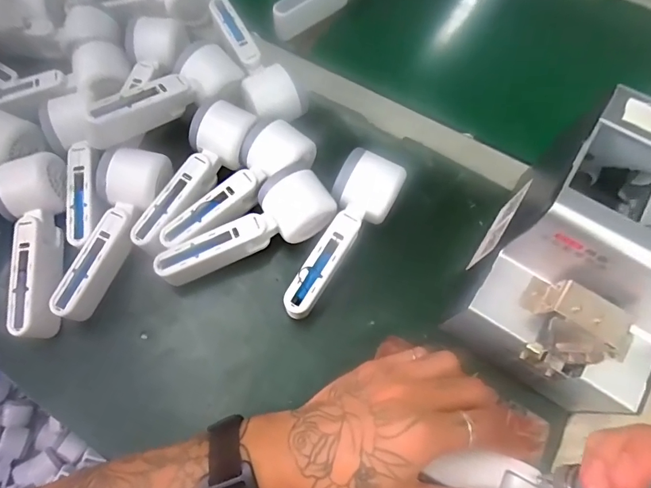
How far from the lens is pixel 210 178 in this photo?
0.39 metres

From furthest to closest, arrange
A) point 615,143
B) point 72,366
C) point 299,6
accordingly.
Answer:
point 299,6, point 72,366, point 615,143

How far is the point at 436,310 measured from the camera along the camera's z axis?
0.40 meters

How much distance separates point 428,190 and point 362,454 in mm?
255

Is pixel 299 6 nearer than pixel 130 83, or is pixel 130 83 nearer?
pixel 130 83

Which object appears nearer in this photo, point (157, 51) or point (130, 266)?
point (130, 266)

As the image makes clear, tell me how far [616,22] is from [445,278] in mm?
445

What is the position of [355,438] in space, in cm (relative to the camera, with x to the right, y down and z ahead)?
(1.8, 12.0, 26.8)

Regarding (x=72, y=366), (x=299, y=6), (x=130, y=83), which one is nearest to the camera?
(x=72, y=366)

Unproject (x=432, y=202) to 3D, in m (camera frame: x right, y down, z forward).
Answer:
(0.102, -0.041, 0.426)

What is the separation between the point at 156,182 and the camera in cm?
37.4

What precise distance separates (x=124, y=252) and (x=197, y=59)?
8.04 inches

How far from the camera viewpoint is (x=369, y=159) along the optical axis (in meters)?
0.39

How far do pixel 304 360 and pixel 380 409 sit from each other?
0.12 m

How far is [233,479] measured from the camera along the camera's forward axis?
26.3 cm

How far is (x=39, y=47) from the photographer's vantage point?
16.94 inches

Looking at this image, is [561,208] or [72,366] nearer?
[561,208]

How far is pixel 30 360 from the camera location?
13.98 inches

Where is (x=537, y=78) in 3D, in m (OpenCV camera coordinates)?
(0.307, -0.243, 0.656)

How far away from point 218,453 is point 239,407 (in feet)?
0.27

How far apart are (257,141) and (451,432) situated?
10.94 inches

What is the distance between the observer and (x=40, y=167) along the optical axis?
1.135 ft

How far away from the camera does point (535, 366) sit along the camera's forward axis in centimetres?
32.9
